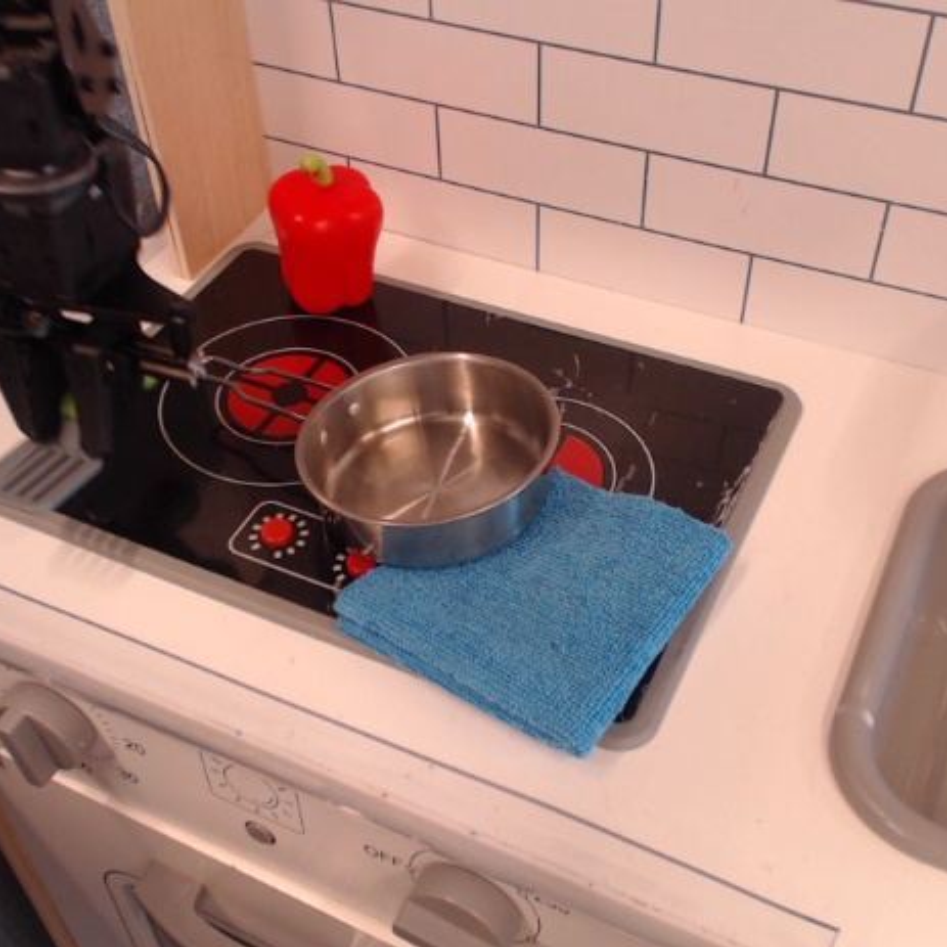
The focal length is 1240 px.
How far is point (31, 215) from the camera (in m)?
0.40
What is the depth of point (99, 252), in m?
0.42
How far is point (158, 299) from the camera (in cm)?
42.0
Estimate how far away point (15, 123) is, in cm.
37.7
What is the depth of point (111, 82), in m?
0.40
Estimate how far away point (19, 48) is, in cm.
37.8
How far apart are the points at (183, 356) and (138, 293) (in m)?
0.03
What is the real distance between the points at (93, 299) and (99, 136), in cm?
5.4
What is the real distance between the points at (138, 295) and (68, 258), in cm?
2.6
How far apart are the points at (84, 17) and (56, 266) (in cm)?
7.9
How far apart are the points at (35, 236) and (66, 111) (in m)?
0.04
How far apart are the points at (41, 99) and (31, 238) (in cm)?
4.9
